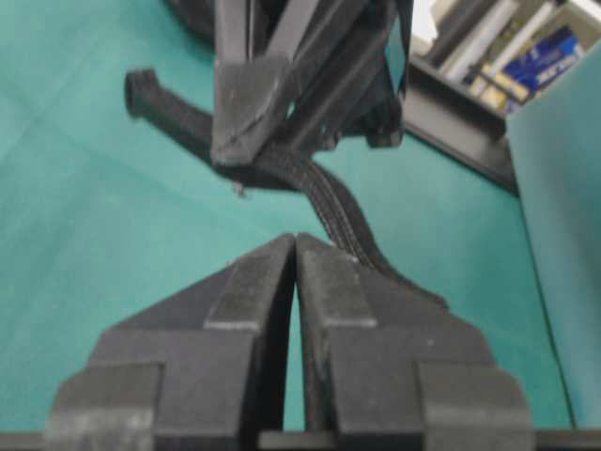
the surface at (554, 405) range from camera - 487 mm.
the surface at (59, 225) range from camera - 363 mm.
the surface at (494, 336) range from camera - 508 mm.
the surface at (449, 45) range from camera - 2609 mm.
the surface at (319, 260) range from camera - 119 mm.
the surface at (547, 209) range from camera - 630 mm.
